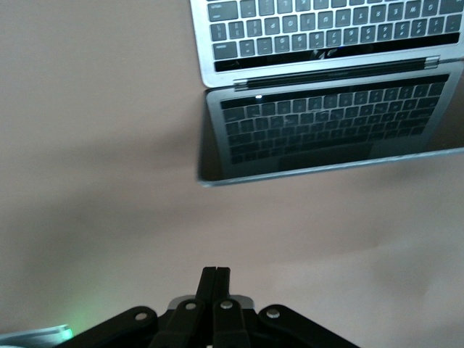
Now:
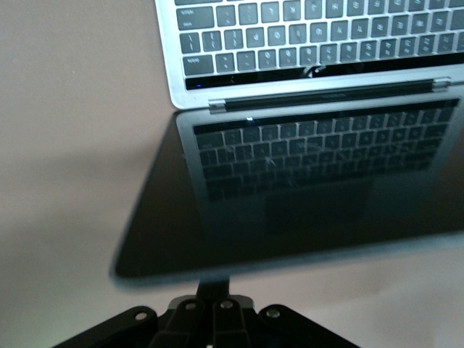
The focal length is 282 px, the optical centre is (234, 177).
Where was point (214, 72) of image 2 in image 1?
[238, 56]
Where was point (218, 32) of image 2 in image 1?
[241, 22]
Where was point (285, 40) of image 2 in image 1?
[297, 28]
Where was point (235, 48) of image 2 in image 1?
[255, 36]
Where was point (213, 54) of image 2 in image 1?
[237, 40]
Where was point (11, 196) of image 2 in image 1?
[73, 162]
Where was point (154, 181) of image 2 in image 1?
[206, 138]
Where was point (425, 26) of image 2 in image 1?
[418, 12]
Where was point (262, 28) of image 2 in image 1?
[277, 18]
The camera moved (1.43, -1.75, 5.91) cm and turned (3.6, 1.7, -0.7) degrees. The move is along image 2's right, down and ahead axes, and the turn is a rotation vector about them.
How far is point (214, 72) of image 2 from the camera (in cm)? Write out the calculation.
Same point in image 1: (238, 56)
Lens distortion: small
Without the rotation = (238, 56) rotated by (-3.6, -1.7, 0.7) degrees = (231, 76)
Disparity in x = 231 - 214 = 17 px
Pixels from centre = 231 - 234 = -3 px
Depth = (focal length × move right - pixels from centre × move ahead) / disparity = (282 × 1.43 - (-3) × 5.91) / 17 = (403.26 - (-17.73)) / 17 = 420.99 / 17 = 24.8 cm
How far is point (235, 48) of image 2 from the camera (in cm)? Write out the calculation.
Same point in image 1: (255, 36)
Lens distortion: small
Without the rotation = (255, 36) rotated by (-3.6, -1.7, 0.7) degrees = (248, 58)
Disparity in x = 248 - 235 = 13 px
Pixels from centre = 248 - 234 = 14 px
Depth = (focal length × move right - pixels from centre × move ahead) / disparity = (282 × 1.43 - 14 × 5.91) / 13 = (403.26 - 82.74) / 13 = 320.52 / 13 = 24.7 cm
